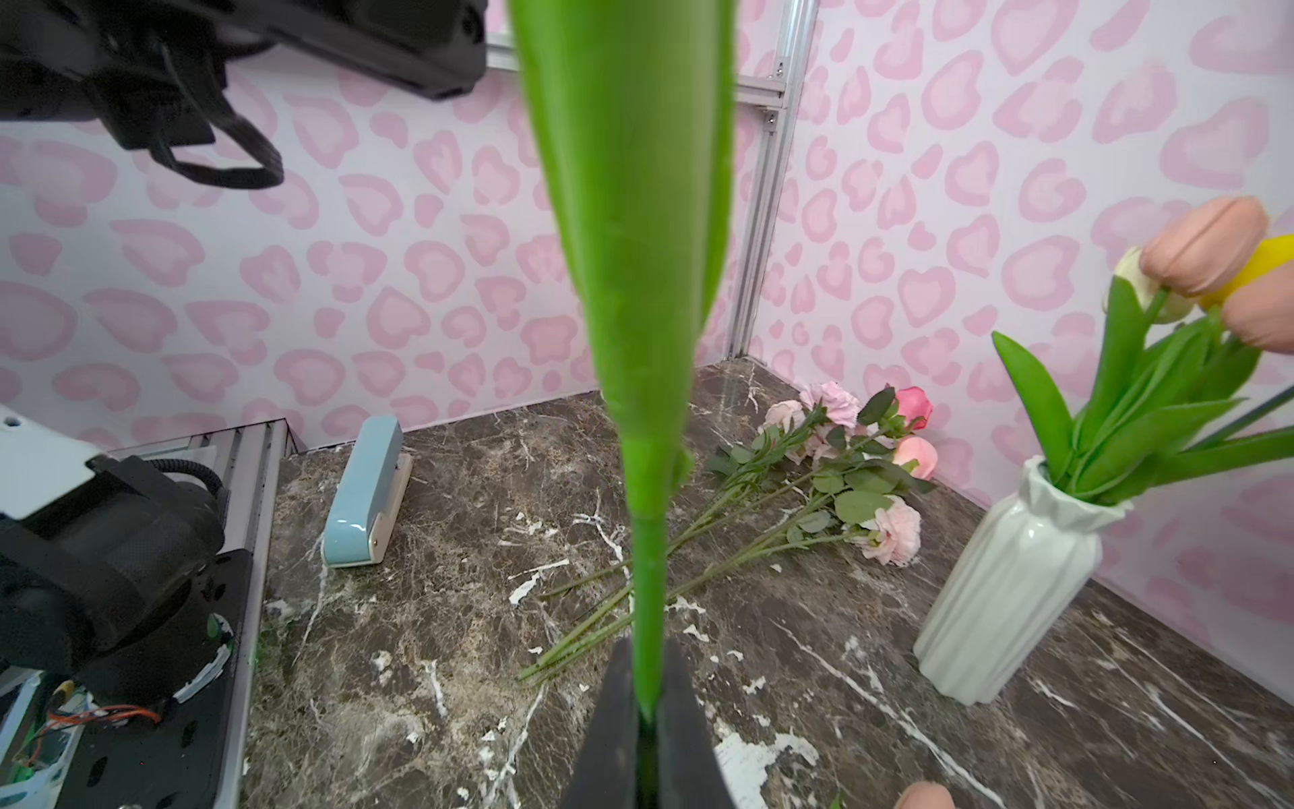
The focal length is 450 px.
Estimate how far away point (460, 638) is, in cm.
35.7
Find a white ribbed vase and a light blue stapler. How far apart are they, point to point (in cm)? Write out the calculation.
White ribbed vase: at (1031, 557), depth ≈ 28.1 cm
Light blue stapler: at (375, 478), depth ≈ 41.7 cm
Gap in the image plane ≈ 49.0 cm
Depth gap = 41.7 - 28.1 = 13.6 cm
Straight-line distance = sqrt(gap in the image plane^2 + depth gap^2) = sqrt(49.0^2 + 13.6^2) = 50.9 cm
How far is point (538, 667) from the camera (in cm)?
33.8
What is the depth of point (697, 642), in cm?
37.0
